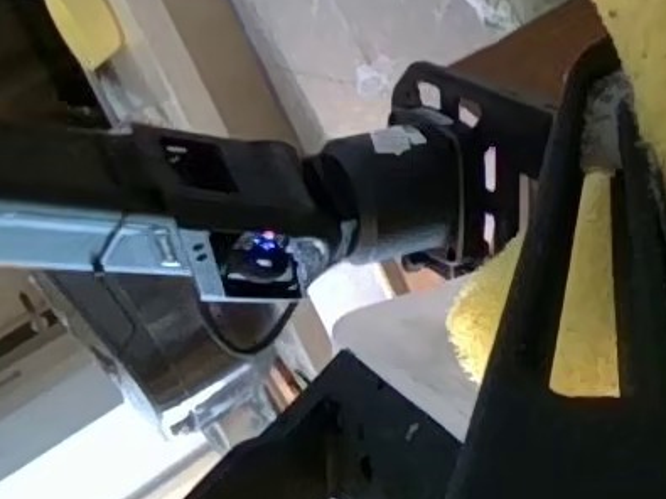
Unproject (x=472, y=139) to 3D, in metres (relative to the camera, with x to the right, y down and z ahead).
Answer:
(0.096, -0.075, 0.737)

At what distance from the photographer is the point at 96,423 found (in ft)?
12.145

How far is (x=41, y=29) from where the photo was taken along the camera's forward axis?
1581 millimetres

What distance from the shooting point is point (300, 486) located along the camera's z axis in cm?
40.7

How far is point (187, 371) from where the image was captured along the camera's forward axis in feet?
4.965

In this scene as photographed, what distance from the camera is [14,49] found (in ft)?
5.160

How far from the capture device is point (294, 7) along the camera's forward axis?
365.9 cm

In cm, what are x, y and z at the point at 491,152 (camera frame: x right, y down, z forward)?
(10.7, -6.5, 72.5)

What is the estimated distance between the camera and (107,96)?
161.5cm

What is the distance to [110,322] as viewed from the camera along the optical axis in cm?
148.4

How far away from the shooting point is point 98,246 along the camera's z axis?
55.3 centimetres
